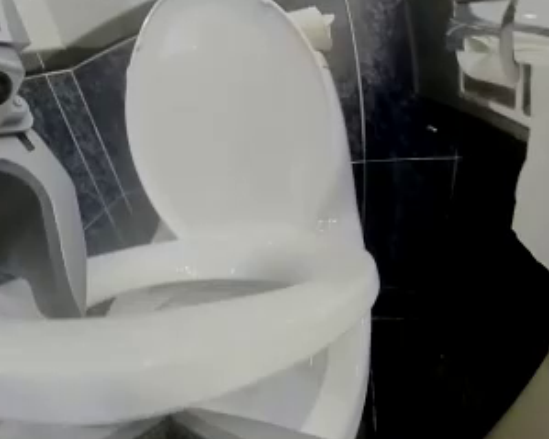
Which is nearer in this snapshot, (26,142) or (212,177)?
(26,142)

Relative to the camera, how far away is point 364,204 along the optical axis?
77.4cm

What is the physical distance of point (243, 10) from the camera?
401mm

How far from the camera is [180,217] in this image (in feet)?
1.649

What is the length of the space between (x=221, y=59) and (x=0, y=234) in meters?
0.425

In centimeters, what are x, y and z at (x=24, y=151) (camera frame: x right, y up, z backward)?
(-12.1, 4.1, -10.3)

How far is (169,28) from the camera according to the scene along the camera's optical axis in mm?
412

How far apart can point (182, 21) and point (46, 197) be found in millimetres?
439

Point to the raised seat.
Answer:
(171, 322)

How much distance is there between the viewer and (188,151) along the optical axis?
475 mm

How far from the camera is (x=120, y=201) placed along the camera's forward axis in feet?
2.525

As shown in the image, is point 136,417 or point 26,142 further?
point 26,142

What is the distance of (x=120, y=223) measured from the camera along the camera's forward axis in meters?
0.762

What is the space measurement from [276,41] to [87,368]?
478 mm

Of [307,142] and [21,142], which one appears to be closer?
[21,142]

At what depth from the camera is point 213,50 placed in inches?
16.78

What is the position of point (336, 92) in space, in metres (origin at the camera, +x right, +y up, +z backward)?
(0.149, 0.282, -0.644)

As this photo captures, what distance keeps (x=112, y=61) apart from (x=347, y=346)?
2.577ft
